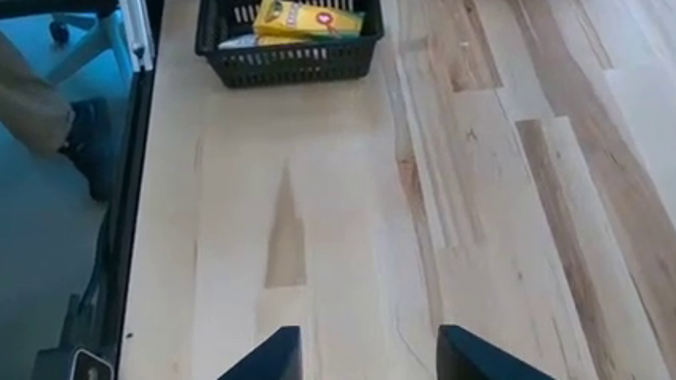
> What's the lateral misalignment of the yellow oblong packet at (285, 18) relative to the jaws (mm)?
Left: 51 mm
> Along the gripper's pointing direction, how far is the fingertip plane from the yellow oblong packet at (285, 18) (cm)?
41.5 cm
